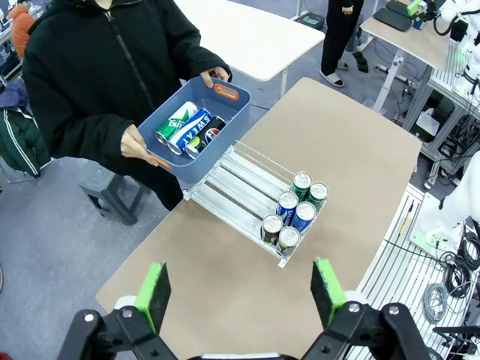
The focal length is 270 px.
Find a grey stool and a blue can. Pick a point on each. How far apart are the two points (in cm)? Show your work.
Grey stool: pixel (100, 183), depth ≈ 144.2 cm
Blue can: pixel (304, 215), depth ≈ 66.2 cm
Gap in the image plane ≈ 98.5 cm
Depth gap = 144.2 - 66.2 = 78.0 cm
Total distance = √(gap in the image plane² + depth gap²) = √(98.5² + 78.0²) = 125.6 cm
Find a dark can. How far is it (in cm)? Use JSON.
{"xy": [207, 134], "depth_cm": 69.9}
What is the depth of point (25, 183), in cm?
196.0
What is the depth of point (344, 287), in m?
0.696
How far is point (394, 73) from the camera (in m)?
1.538
